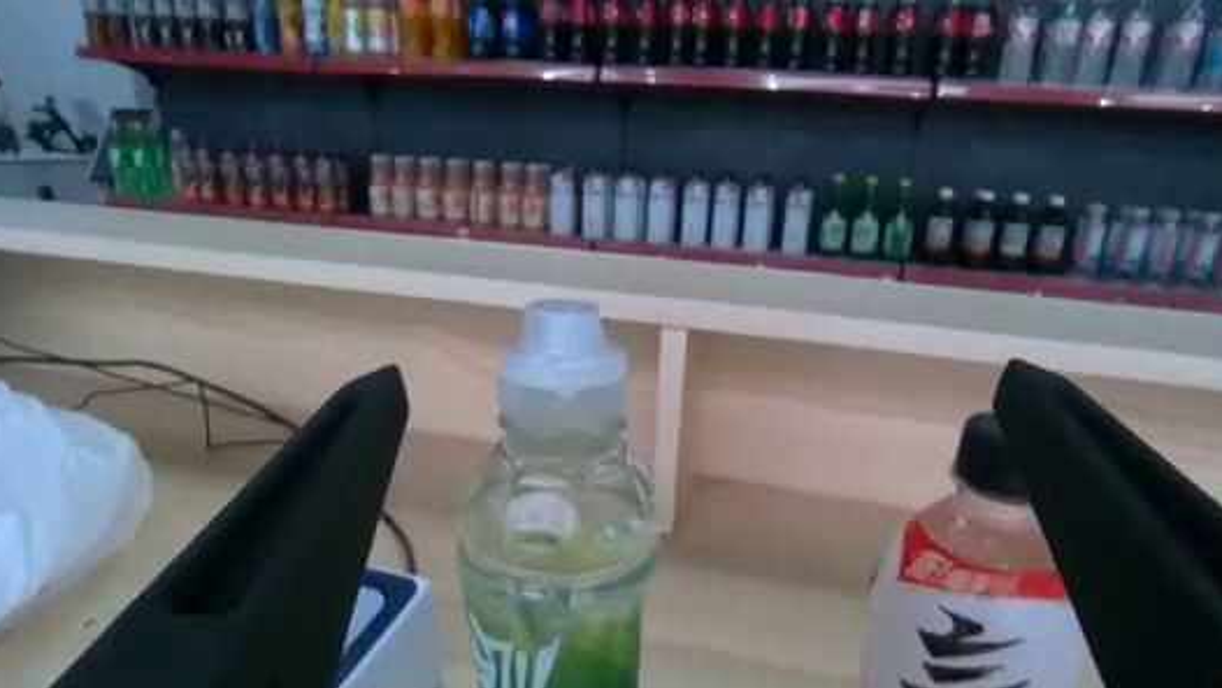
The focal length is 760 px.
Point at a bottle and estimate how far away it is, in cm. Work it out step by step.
Position in the image: (558, 507)
Opposite edges: (458, 549), (653, 549)
Size in pixels = 653 - 458 = 195 px
Actual size: about 6.7 cm
Distance = focal length * actual size / size in pixels = 760 * 6.7 / 195 = 26.1 cm
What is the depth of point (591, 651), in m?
0.26
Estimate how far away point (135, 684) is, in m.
0.07
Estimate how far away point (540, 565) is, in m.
0.25
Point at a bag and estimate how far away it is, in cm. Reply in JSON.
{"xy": [33, 479], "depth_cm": 46.5}
